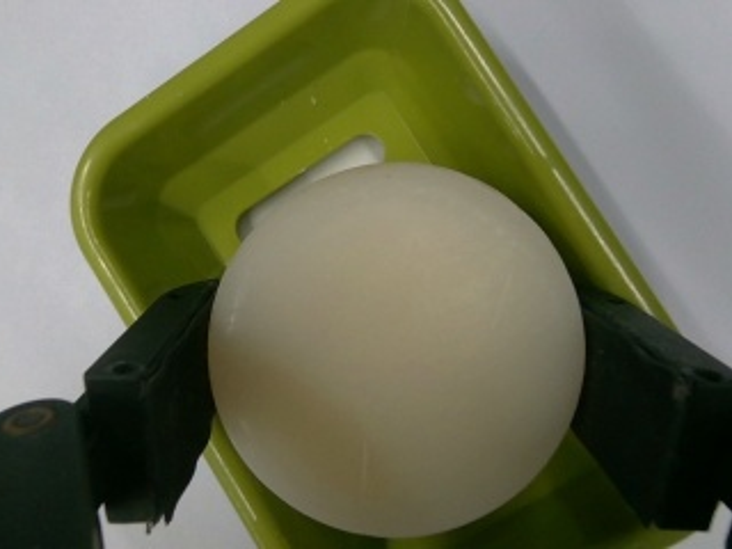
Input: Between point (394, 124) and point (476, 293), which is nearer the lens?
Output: That's point (476, 293).
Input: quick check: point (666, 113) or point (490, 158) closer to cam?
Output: Point (490, 158), I think.
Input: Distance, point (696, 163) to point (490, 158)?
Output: ~5.9 centimetres
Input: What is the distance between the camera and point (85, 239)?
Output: About 10.0 centimetres from the camera.
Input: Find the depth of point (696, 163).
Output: Roughly 12.6 centimetres.
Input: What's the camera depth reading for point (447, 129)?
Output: Close to 11.3 centimetres.
